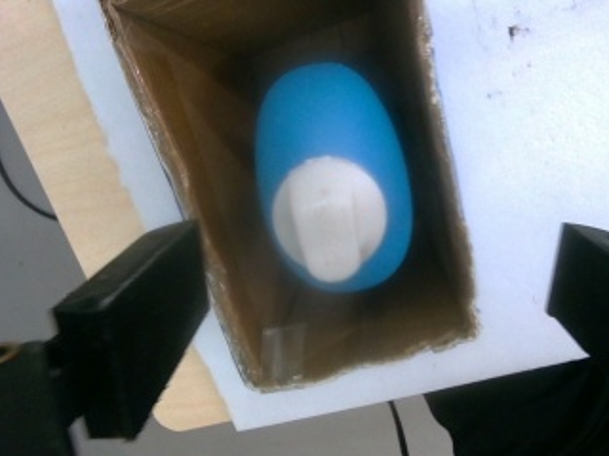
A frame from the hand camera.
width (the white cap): 3.2 centimetres.
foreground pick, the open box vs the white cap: The white cap.
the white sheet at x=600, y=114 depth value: 28.3 centimetres.
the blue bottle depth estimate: 13.1 centimetres.
